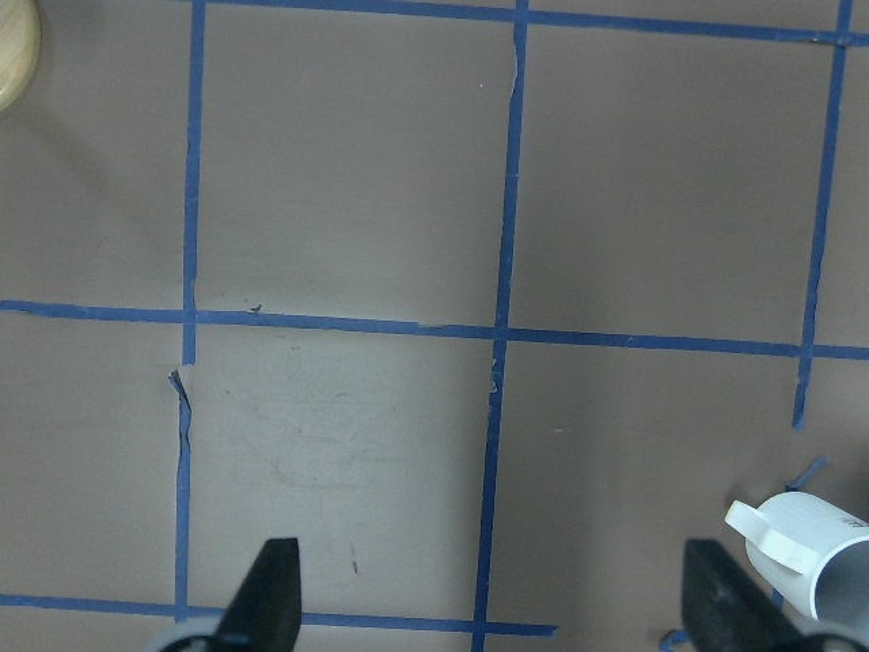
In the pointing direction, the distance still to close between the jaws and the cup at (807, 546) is 0.249 m.
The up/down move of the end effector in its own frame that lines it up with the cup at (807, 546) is 0.117 m down.
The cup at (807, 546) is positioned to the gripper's right.
